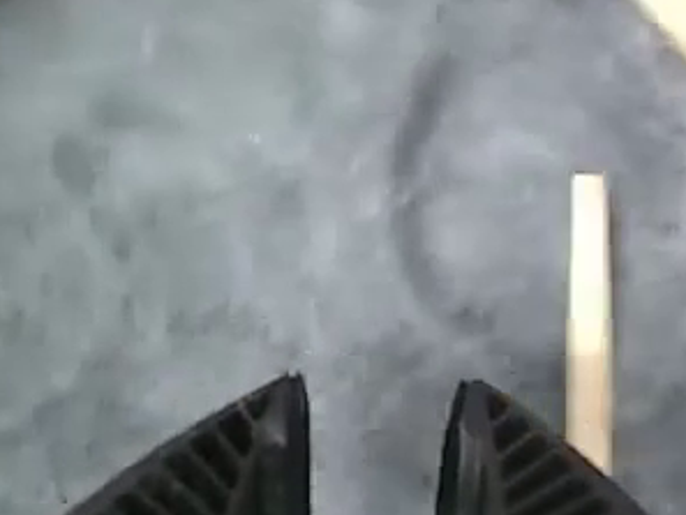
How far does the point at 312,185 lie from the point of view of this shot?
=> 13.9 centimeters
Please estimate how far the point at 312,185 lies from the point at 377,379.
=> 2.8 centimeters
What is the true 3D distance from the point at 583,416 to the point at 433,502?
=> 2.4 centimeters
